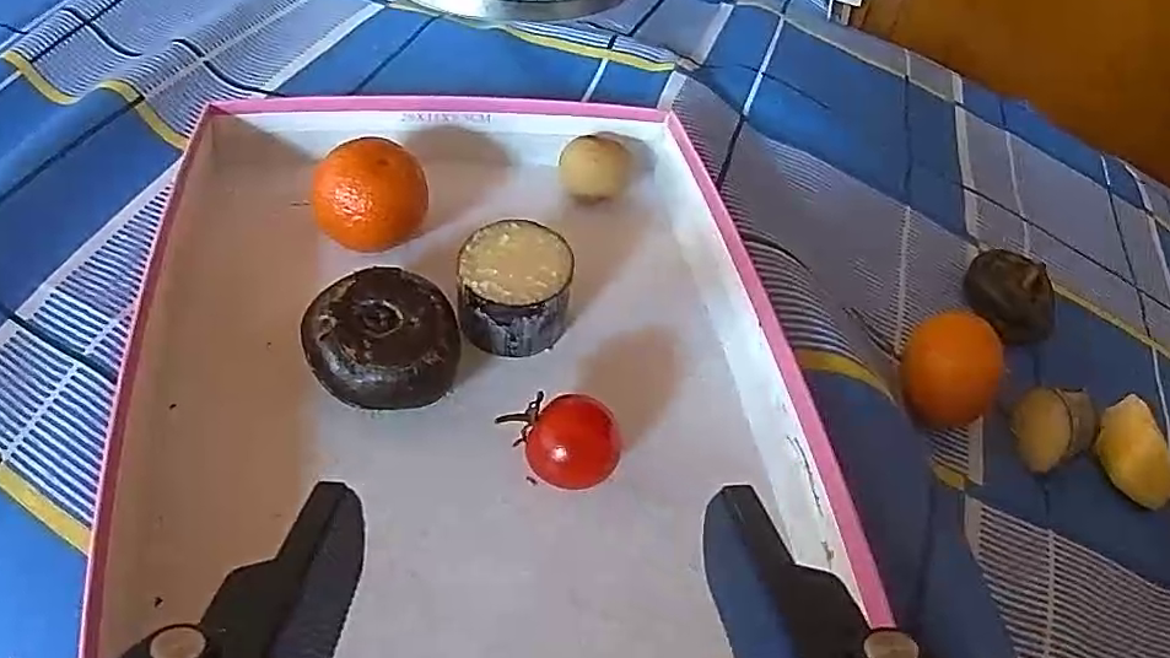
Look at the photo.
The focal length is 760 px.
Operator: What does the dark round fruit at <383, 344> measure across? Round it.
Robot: 2 inches
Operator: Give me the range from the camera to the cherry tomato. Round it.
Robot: 8 inches
